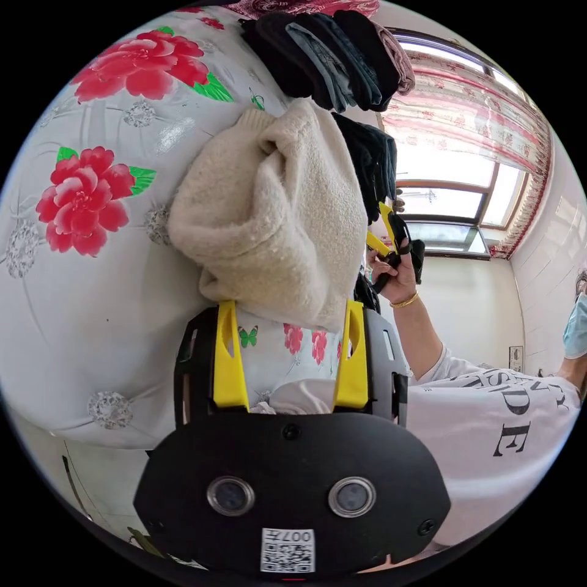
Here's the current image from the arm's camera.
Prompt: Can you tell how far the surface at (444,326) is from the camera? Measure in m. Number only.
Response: 1.93

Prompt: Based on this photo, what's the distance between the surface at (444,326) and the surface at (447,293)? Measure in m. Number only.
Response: 0.51

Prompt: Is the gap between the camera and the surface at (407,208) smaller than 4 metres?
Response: yep

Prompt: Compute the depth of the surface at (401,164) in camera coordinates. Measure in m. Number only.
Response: 1.58

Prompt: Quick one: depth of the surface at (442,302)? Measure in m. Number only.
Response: 2.04

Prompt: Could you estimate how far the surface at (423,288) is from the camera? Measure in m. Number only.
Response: 2.22

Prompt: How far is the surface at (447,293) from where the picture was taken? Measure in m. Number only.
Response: 2.03

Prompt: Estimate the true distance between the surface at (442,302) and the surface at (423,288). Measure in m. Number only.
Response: 0.38

